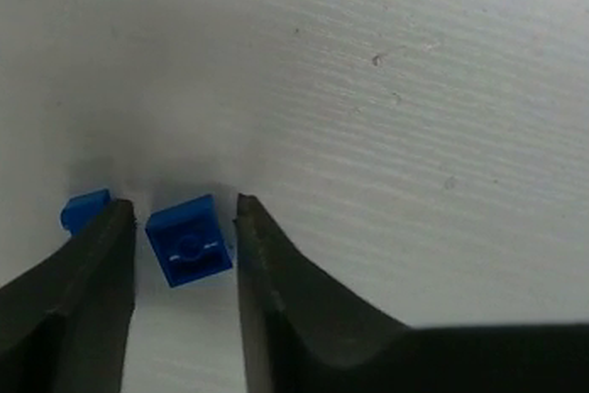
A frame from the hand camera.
(1) What's the depth to the small blue brick, in centimetres?
Solution: 15.6 cm
(2) Tell me how wide the small blue brick is. [centimetres]
Solution: 1.7 cm
